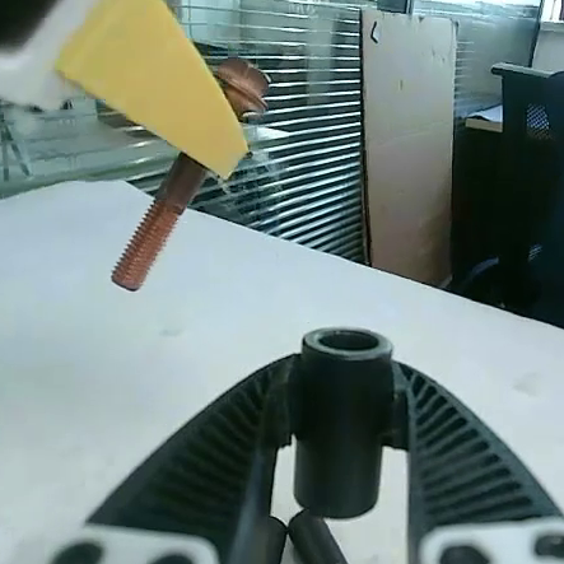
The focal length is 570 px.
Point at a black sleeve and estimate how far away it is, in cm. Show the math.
Position in the image: (345, 415)
Edge pixels: (318, 515), (357, 329)
Span in the image = sqrt((357 - 318)**2 + (515 - 329)**2) = 190 px
Physical span ~ 4.2 cm
Depth = focal length * physical span / span in the image = 570 * 4.2 / 190 = 12.6 cm
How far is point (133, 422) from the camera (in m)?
0.330
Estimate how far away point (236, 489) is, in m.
0.090
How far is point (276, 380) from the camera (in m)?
0.121
